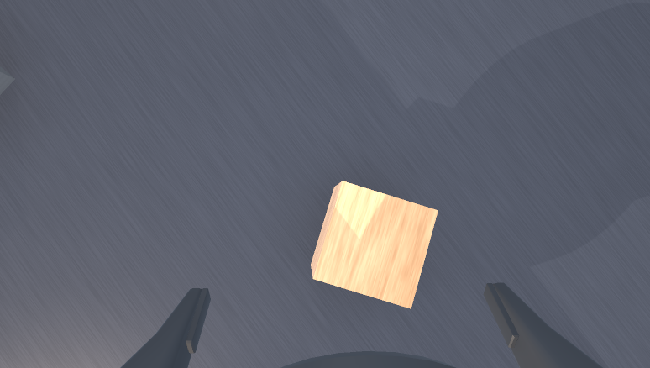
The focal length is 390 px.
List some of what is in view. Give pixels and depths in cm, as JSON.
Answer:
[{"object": "cube", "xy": [373, 244], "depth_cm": 15.3}]

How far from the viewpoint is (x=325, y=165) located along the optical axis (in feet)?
0.636

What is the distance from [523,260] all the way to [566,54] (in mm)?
110

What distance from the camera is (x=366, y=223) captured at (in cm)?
15.3

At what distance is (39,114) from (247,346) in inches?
5.97

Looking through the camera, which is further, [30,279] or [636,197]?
[636,197]

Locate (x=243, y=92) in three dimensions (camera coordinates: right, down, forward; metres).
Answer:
(-0.041, -0.046, 0.194)

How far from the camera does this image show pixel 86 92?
7.45 inches

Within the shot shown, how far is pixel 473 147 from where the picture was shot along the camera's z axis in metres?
0.199

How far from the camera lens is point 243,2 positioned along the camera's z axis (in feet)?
0.647

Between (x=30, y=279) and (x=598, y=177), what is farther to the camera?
(x=598, y=177)

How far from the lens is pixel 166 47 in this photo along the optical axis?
0.633 ft

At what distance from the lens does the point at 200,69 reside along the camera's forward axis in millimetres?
193

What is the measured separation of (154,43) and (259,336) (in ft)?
0.505

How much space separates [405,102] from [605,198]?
4.47 inches

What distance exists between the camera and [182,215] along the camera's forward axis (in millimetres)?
188

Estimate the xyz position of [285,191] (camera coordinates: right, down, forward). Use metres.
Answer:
(-0.020, 0.003, 0.192)
